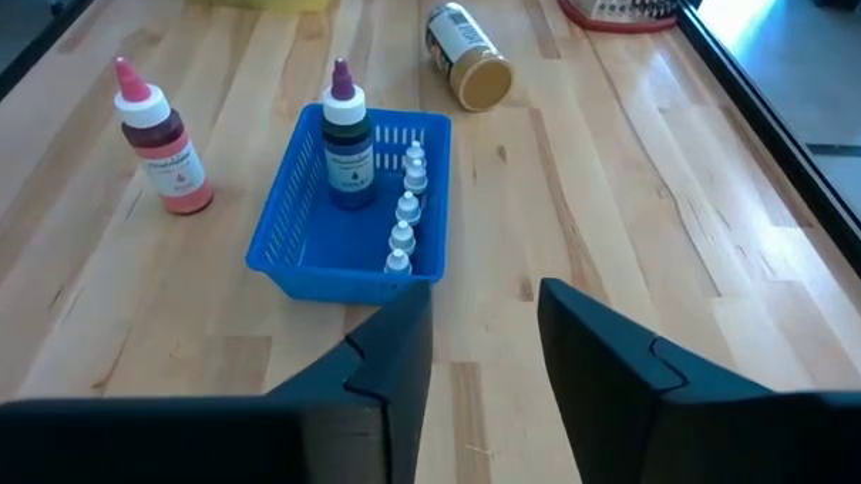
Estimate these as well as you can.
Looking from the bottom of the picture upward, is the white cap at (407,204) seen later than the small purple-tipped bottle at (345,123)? no
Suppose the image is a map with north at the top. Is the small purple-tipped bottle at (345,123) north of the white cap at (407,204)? yes
